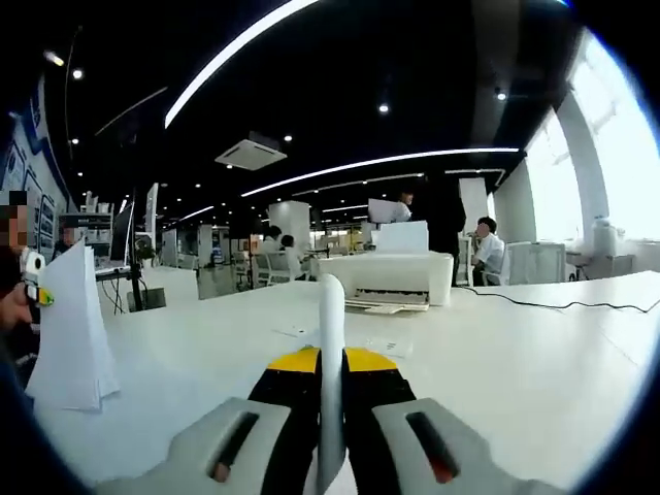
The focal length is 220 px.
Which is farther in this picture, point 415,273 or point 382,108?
point 382,108

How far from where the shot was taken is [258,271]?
3778 mm

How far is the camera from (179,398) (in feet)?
0.596

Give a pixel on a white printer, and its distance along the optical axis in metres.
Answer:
(390,276), 0.649 metres

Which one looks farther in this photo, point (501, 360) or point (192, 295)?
point (192, 295)

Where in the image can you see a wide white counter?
(536, 361)

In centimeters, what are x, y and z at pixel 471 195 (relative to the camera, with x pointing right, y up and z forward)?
(355.0, 140.6, 452.1)

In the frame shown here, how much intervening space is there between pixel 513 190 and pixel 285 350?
567.5cm

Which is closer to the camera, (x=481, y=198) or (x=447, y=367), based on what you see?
(x=447, y=367)

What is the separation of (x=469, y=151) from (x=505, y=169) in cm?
177.1

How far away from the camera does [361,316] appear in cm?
57.0

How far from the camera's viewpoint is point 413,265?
23.32 inches

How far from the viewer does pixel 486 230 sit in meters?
2.168

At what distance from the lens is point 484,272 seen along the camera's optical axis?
201.5 centimetres

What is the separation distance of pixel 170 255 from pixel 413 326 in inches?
168.88

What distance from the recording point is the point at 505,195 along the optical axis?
412.2 cm

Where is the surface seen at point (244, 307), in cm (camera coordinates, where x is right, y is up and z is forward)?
(-28.5, -18.8, 66.8)

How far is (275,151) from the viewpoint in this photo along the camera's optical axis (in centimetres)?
318.2

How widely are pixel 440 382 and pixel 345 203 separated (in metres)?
5.668
